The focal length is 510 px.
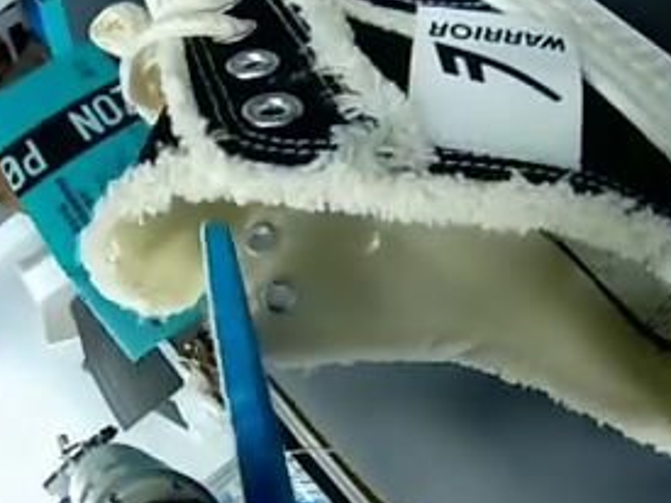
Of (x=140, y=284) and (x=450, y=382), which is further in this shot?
(x=450, y=382)

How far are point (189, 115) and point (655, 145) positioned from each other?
0.092m

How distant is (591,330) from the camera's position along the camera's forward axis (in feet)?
0.402

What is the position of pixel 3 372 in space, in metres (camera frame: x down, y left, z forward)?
(0.629, 1.861, 2.386)

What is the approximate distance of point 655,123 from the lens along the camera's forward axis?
3.49 inches

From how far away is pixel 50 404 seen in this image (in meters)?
2.396

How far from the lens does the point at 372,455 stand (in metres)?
0.533

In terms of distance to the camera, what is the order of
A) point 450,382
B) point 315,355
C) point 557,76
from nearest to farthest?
point 557,76 → point 315,355 → point 450,382

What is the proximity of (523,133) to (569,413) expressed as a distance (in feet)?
0.564

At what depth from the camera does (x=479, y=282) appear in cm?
13.6

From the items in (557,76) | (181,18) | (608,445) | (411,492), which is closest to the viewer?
(557,76)

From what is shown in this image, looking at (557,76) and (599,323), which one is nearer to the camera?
(557,76)

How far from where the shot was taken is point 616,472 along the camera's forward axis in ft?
0.663

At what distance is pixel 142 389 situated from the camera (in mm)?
2396

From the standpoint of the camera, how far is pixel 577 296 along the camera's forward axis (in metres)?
0.127

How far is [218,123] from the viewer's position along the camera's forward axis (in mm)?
92

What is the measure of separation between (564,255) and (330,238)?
0.222 ft

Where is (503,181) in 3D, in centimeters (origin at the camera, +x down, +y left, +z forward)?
(-1.2, -2.9, 8.4)

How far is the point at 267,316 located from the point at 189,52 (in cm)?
7.6

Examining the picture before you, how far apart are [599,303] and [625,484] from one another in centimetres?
13.7

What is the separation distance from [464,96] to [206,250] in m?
0.069

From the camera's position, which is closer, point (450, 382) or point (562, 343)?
point (562, 343)

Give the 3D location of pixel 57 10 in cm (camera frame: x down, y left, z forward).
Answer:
(-76.8, 82.8, 128.6)
